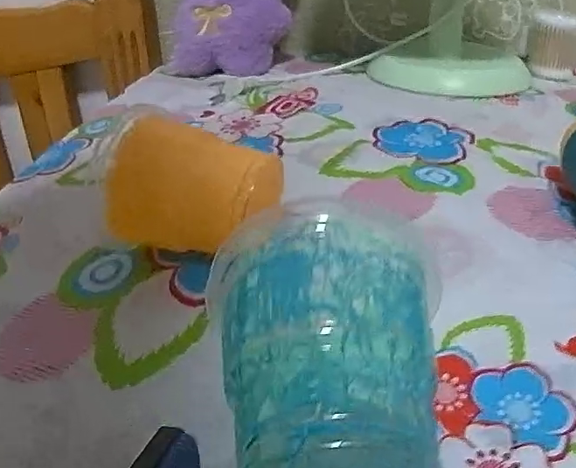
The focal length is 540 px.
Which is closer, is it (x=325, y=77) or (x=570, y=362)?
(x=570, y=362)

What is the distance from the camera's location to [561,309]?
0.705 ft

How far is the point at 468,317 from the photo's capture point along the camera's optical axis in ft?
0.716

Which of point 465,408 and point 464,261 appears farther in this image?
point 464,261

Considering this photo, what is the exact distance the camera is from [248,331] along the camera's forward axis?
13.9 cm

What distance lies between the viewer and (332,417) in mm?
114

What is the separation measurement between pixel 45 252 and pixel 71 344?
0.300ft

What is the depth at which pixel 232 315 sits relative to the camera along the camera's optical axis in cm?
15.0

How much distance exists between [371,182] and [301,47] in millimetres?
387

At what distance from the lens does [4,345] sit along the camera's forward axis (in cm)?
23.0

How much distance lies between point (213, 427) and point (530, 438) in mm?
112

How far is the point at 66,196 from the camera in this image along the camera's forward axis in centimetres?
36.1

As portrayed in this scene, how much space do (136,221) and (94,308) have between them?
4.6 cm

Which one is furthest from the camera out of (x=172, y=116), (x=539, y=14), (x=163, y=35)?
(x=163, y=35)

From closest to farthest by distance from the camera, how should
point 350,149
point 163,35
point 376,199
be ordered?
point 376,199
point 350,149
point 163,35

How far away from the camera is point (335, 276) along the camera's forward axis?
139 mm

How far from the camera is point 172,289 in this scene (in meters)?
0.254

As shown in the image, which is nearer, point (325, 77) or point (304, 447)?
point (304, 447)

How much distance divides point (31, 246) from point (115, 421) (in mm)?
162

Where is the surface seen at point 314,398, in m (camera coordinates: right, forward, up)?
(0.005, 0.118, -0.037)

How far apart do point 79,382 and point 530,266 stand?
0.214 metres

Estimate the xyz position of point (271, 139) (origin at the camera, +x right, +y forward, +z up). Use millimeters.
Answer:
(-14, 408, 72)

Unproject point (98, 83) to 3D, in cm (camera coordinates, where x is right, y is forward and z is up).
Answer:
(-27.7, 72.1, 21.6)
